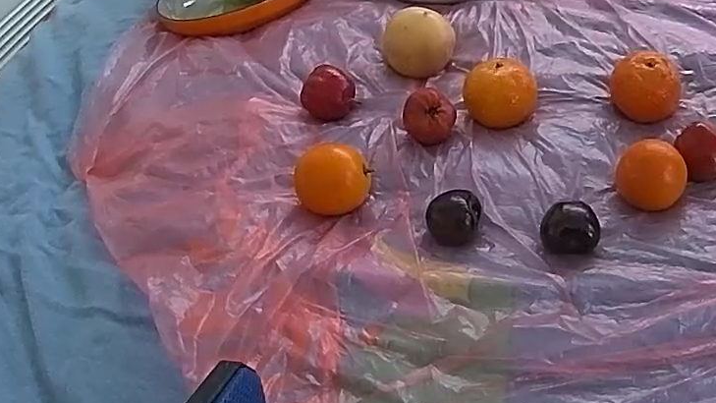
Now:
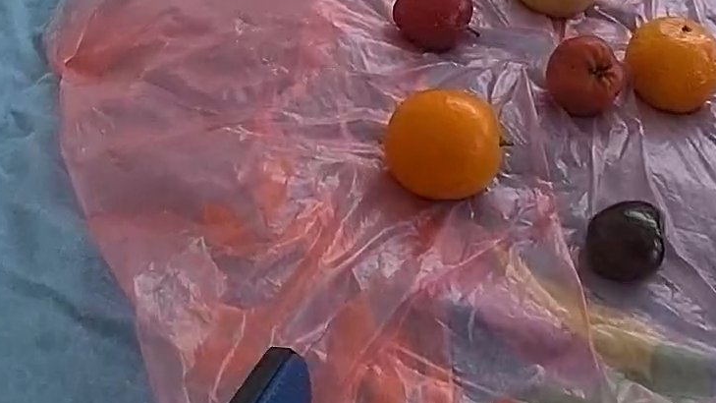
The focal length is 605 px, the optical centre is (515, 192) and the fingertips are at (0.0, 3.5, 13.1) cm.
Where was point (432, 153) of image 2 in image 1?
[321, 187]
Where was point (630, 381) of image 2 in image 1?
[452, 304]
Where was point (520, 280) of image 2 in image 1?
[380, 253]
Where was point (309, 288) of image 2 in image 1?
[250, 274]
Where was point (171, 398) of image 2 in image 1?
[173, 343]
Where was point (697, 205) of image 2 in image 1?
[513, 188]
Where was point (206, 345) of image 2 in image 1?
[191, 310]
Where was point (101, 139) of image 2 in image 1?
[120, 213]
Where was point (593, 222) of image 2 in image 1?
[428, 210]
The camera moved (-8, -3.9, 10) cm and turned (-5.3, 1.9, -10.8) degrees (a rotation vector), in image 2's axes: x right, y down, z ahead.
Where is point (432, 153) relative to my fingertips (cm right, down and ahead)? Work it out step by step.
Same point in image 1: (321, 187)
Lens distortion: too large to triangulate
Estimated depth ≈ 20.1 cm
Right of the camera = (x − centre x) × depth ÷ focal length = (432 − 515) × 20.1 ÷ 605 = -2.8 cm
Down from the camera = (y − centre y) × depth ÷ focal length = (153 − 192) × 20.1 ÷ 605 = -1.3 cm
Offset = (right, down, depth) − fingertips = (-2.8, -1.3, 20.1) − (0.0, 3.5, 13.1) = (-2.8, -4.8, 7.0) cm
Between the fingers? no
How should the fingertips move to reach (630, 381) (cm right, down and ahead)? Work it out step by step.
Same point in image 1: (452, 304)
Lens distortion: small
Corrected for the turn = (452, 304) rotated by (5.3, -1.9, 10.8) degrees = (418, 232)
Shift in x = 418 − 630 = -212 px
Pixels from centre = 418 − 515 = -97 px
Depth = (focal length × move right − pixels from centre × move ahead) ÷ shift = (605 × (-8) − (-97) × 10) ÷ (-212) = (-4840 − (-970)) ÷ (-212) = -3870 ÷ (-212) = 18.3 cm
Right of the camera ≈ 3.7 cm
Down from the camera ≈ 6.0 cm
Offset = (right, down, depth) − fingertips = (3.7, 6.0, 18.3) − (0.0, 3.5, 13.1) = (3.7, 2.5, 5.2) cm
Between the fingers? no
